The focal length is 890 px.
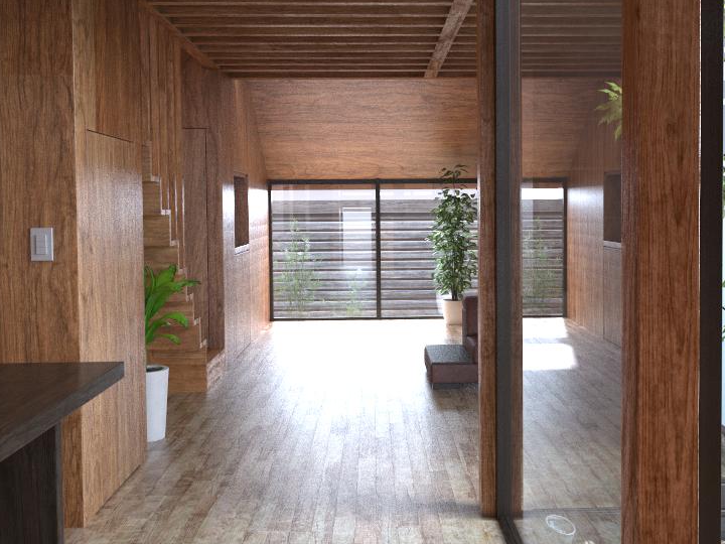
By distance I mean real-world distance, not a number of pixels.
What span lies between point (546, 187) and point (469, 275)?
662 centimetres

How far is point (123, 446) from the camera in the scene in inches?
163

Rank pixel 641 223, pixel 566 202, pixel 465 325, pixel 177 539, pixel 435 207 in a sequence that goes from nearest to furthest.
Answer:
pixel 641 223
pixel 566 202
pixel 177 539
pixel 465 325
pixel 435 207

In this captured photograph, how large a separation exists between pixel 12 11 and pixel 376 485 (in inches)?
96.9

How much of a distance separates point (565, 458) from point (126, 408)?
2420mm

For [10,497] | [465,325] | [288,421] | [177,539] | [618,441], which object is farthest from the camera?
[465,325]

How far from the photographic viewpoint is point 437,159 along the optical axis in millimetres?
9469

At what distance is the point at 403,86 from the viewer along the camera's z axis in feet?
27.5

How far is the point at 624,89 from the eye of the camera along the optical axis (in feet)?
4.84

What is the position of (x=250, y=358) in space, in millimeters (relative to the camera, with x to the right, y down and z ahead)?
(-928, 712, 7495)

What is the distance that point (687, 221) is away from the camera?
1.41m

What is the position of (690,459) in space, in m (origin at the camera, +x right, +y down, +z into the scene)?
(0.53, 0.31, 1.44)

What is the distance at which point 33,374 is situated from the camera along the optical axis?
292cm

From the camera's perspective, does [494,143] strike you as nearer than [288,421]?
Yes

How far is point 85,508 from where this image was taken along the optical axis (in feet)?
11.8

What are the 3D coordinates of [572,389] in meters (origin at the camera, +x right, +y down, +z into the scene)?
(0.54, 0.30, 2.28)

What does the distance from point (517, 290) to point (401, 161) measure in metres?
6.48

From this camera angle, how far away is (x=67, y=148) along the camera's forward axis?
3479 mm

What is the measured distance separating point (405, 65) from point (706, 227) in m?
5.52

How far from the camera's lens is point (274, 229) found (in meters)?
9.87

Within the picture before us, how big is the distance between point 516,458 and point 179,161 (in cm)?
317

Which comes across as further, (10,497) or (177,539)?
(177,539)

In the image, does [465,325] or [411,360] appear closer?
[465,325]
